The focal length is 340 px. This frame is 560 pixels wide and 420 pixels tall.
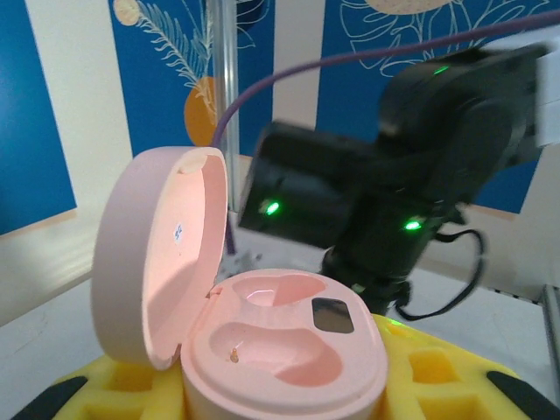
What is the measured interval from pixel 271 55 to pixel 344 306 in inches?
30.05

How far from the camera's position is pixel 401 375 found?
63mm

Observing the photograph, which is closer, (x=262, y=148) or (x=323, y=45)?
(x=262, y=148)

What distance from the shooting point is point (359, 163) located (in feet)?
0.612

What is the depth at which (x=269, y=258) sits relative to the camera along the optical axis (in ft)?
2.245

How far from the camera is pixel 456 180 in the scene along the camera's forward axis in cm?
17.0

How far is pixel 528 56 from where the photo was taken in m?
0.161

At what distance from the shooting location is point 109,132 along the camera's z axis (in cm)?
60.6

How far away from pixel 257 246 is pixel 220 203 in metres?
0.635

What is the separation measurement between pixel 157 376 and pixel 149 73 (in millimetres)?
690

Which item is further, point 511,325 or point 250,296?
point 511,325

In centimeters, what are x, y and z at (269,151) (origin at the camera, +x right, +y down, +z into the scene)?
(-0.6, -3.1, 18.9)

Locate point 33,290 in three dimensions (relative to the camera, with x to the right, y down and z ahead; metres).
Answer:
(-0.400, 0.133, 0.552)

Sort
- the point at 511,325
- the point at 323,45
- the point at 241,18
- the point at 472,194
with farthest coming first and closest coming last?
the point at 241,18
the point at 323,45
the point at 511,325
the point at 472,194

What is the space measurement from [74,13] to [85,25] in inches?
0.78

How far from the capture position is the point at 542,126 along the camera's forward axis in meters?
0.176

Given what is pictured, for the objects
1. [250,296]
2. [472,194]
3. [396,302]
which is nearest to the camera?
[250,296]

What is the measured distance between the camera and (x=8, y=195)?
0.492 meters

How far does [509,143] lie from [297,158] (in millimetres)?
104

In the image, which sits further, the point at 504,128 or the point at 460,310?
the point at 460,310

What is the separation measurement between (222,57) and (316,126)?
0.268m

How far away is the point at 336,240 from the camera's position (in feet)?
0.665

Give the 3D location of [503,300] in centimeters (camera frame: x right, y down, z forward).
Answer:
(38.5, 16.0, 58.9)
